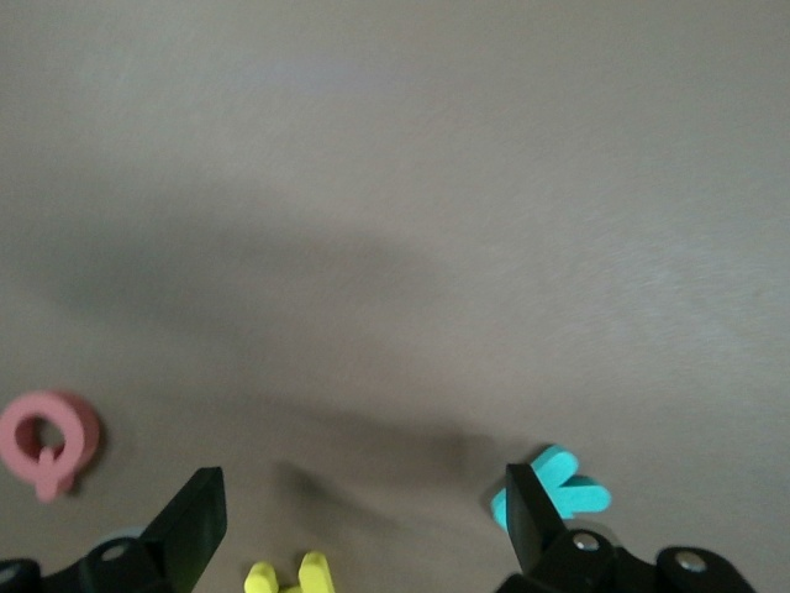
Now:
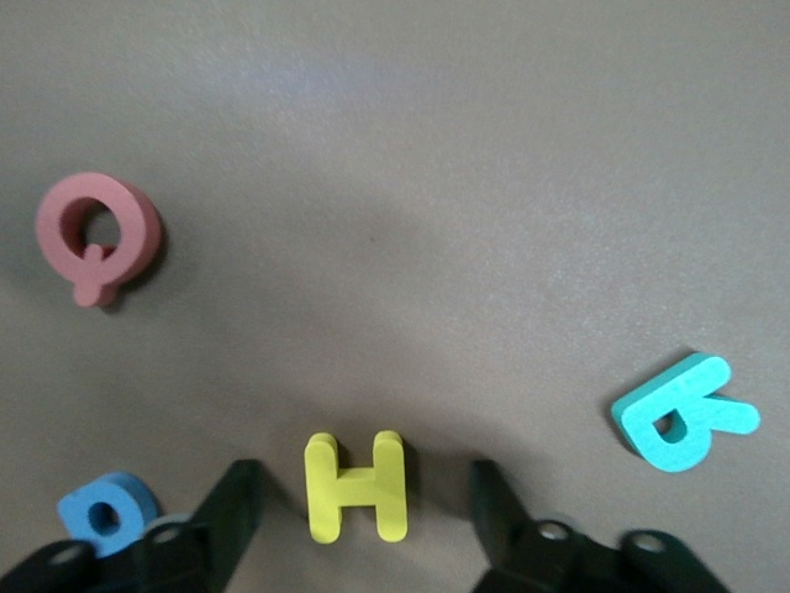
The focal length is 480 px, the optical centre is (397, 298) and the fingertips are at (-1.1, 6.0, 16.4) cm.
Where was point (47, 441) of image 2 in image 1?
out of view
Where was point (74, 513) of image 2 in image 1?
out of view
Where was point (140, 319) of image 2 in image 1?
[96, 496]
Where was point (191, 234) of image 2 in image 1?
[127, 419]
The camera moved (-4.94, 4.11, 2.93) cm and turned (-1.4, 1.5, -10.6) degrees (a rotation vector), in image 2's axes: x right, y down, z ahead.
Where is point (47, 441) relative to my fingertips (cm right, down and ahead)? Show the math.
In image 1: out of view, so can't triangulate
Depth by eye ≈ 15.1 cm
Right of the camera ≈ -11.2 cm
Down from the camera ≈ 4.6 cm
Offset = (right, down, depth) - fingertips = (-11.2, 4.6, 15.1) - (-1.1, 6.0, 16.4) = (-10.1, -1.4, -1.3) cm
Between the fingers? no
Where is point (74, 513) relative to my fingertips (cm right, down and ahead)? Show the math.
In image 1: out of view, so can't triangulate
Depth by eye ≈ 14.5 cm
Right of the camera ≈ -9.9 cm
Down from the camera ≈ 6.6 cm
Offset = (right, down, depth) - fingertips = (-9.9, 6.6, 14.5) - (-1.1, 6.0, 16.4) = (-8.8, 0.6, -1.9) cm
Between the fingers? no
